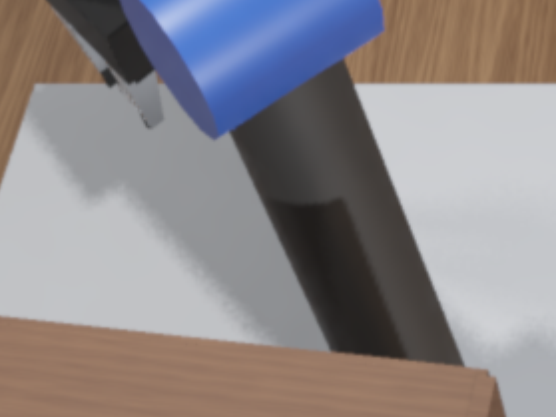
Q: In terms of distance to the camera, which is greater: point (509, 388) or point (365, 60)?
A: Point (365, 60).
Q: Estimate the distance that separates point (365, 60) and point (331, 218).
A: 1.565 meters.
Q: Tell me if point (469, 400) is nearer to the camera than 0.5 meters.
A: Nope.
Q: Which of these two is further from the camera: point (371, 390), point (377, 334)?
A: Point (377, 334).
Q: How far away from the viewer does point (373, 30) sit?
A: 0.903 meters.
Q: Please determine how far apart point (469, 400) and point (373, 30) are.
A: 0.191 meters.
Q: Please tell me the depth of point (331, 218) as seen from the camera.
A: 0.962 meters.
